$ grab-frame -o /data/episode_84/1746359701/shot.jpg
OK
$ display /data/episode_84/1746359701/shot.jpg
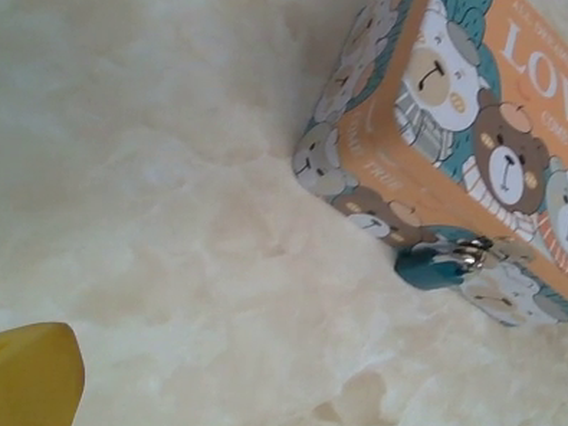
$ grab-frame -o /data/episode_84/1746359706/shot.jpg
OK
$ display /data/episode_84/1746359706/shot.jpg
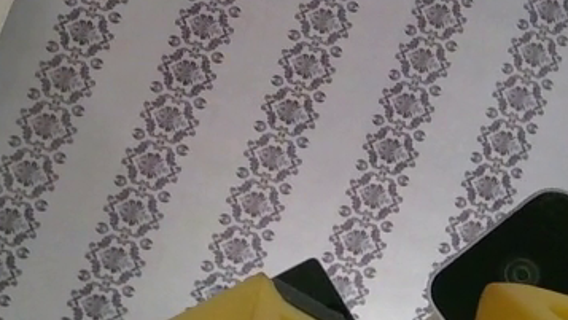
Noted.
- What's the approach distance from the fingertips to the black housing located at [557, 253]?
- 3.9 centimeters
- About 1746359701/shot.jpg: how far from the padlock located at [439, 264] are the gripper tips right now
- 17.8 centimeters
